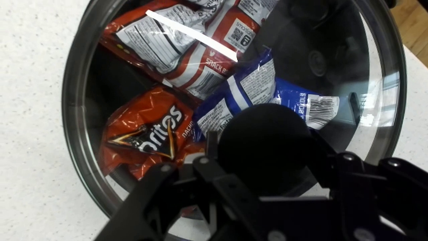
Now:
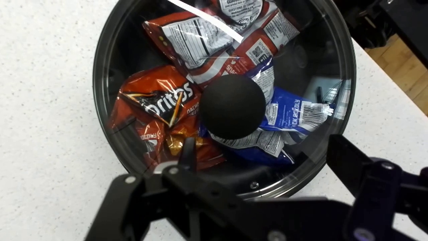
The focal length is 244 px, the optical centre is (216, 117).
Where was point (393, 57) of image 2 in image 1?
[395, 15]
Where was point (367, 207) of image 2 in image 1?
on the gripper
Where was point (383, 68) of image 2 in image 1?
hidden
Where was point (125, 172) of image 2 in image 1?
hidden
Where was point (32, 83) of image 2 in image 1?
out of view
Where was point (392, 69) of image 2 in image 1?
hidden
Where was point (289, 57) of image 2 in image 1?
[289, 42]
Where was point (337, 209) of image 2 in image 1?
on the gripper
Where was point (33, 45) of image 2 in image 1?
out of view
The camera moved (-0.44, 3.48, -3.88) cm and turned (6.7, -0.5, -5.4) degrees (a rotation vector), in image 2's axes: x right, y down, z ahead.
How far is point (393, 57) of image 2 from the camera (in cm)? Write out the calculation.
Same point in image 1: (395, 15)
Lens distortion: small
With the camera's turn undone = (395, 15) rotated by (-6.7, 0.5, 5.4) degrees = (399, 63)
Parallax in x = 399 - 393 = 6 px, too small to triangulate
Depth ≈ 121.6 cm
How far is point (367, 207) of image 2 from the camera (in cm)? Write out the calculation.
Same point in image 1: it moves with the camera, so can't triangulate
Depth ≈ 8.0 cm
